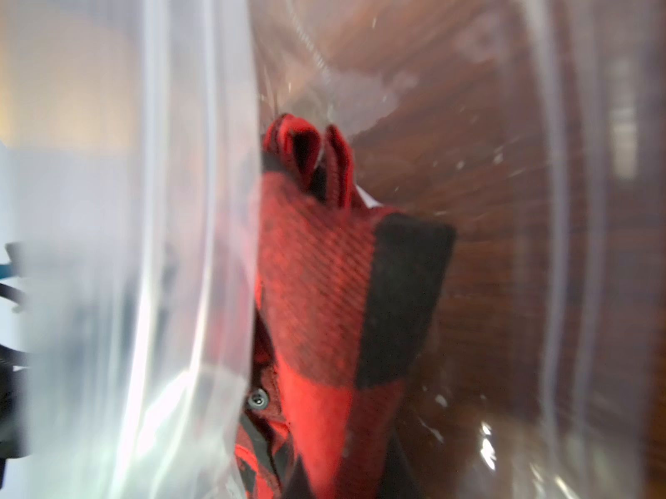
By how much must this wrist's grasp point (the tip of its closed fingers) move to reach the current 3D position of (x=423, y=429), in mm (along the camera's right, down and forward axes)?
(39, 25, 33)

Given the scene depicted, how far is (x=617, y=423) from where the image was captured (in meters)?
0.081

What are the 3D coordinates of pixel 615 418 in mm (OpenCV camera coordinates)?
(80, 45, 82)

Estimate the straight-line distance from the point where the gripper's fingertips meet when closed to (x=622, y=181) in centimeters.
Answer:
10.4

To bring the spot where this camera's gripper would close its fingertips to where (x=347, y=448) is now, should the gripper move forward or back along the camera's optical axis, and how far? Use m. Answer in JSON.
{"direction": "back", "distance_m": 0.038}

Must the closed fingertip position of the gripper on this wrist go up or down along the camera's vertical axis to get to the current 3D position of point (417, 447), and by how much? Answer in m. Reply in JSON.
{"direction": "down", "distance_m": 0.034}

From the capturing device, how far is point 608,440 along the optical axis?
8.3cm

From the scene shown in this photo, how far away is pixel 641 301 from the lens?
0.252 feet

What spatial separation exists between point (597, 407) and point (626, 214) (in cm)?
5.3

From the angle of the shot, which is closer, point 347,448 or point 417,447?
point 347,448

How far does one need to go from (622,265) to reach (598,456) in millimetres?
53

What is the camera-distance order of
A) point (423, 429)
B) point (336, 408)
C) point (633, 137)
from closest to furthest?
point (336, 408) → point (633, 137) → point (423, 429)

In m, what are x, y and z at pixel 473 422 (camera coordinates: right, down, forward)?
(0.055, 0.063, 0.111)

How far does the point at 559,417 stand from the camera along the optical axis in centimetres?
9.1

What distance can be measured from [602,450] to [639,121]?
0.285 feet

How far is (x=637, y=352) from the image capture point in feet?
0.255

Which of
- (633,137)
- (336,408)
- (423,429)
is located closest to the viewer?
(336,408)

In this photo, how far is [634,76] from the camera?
7.7 cm

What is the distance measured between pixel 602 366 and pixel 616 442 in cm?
2.0

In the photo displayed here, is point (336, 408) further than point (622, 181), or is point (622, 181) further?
point (622, 181)

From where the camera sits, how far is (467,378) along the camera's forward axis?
0.113 m

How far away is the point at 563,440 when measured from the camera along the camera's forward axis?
9.0 centimetres

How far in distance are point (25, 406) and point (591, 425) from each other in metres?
0.404

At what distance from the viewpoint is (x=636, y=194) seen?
0.077 m

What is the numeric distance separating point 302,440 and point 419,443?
94mm

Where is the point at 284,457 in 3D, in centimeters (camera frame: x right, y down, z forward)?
(-2.2, 8.8, 12.5)

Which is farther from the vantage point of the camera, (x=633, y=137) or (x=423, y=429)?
(x=423, y=429)
